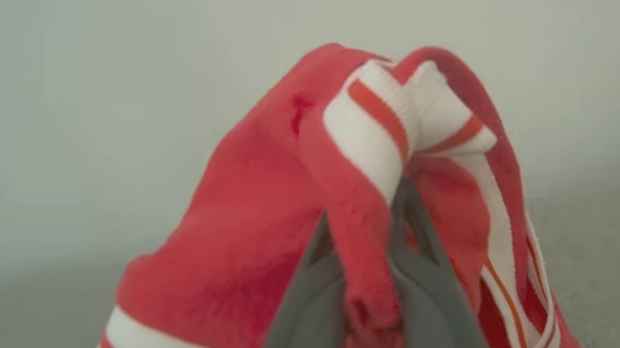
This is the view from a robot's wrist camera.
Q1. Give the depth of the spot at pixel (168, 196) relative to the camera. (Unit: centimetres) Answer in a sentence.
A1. In this image, the depth of the spot at pixel (168, 196) is roughly 60.0 cm.

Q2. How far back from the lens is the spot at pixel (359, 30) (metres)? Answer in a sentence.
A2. The distance between the lens and the spot at pixel (359, 30) is 0.445 m.

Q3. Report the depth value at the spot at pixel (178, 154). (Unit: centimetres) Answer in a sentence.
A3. The depth of the spot at pixel (178, 154) is 56.7 cm.

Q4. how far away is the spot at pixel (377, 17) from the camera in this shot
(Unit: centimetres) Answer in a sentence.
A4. Along the camera's viewing axis, the spot at pixel (377, 17) is 43.4 cm out.

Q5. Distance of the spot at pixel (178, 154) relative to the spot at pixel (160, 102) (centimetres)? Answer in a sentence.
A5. Measured in 3D, the distance from the spot at pixel (160, 102) to the spot at pixel (178, 154) is 6.1 cm.

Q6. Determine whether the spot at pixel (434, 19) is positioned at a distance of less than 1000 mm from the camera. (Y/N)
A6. Y.

